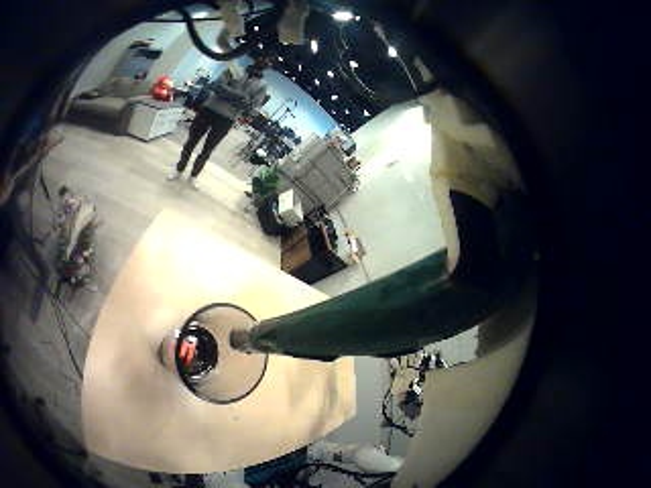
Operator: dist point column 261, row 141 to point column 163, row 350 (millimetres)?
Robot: 4528 millimetres
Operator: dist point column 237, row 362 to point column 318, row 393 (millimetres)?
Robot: 552 millimetres
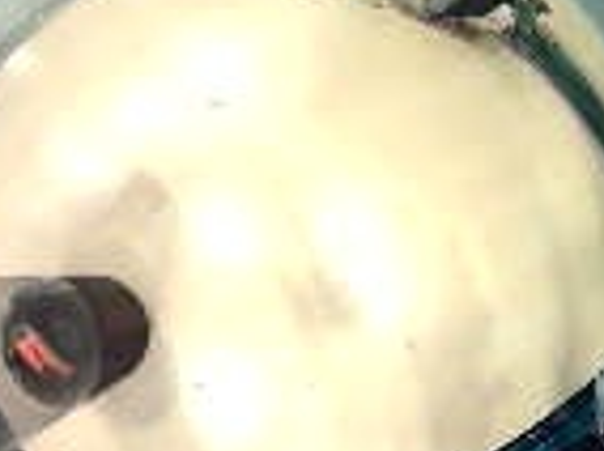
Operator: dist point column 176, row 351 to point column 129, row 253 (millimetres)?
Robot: 112 millimetres
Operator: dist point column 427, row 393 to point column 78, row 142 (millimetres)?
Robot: 457 millimetres
